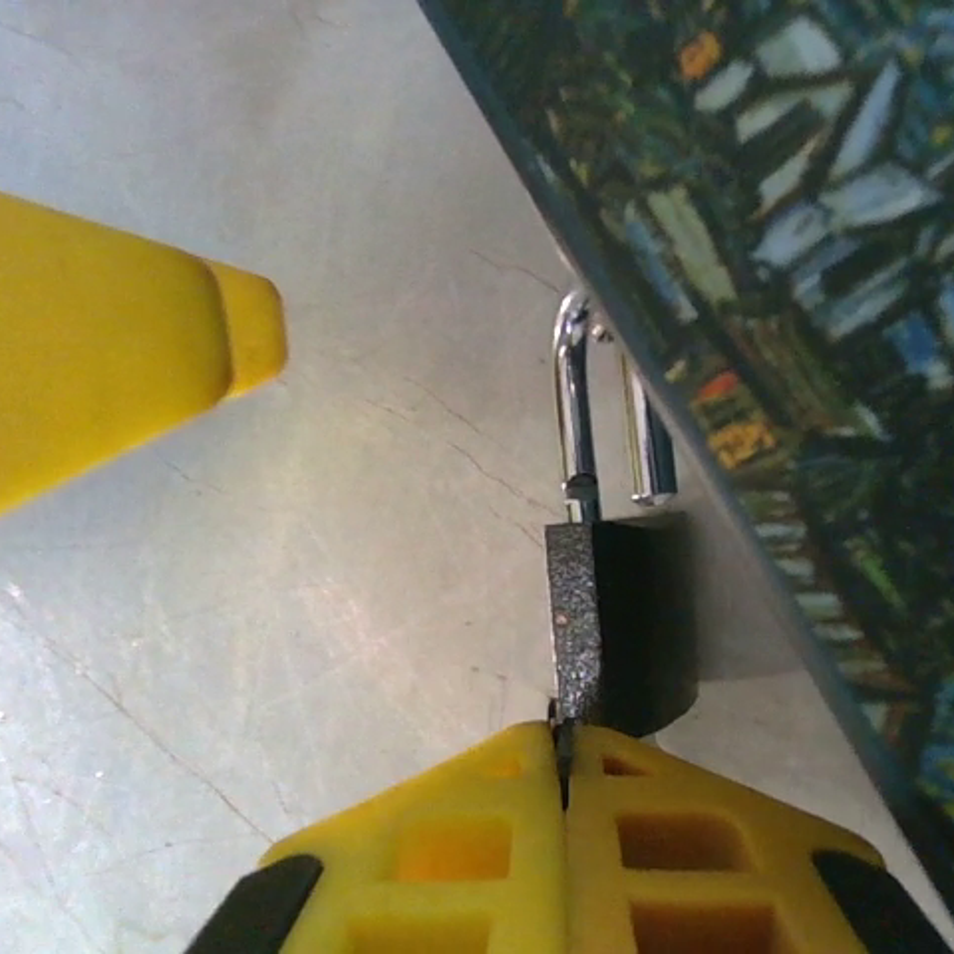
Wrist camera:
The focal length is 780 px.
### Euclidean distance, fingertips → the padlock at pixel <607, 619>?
19 millimetres.

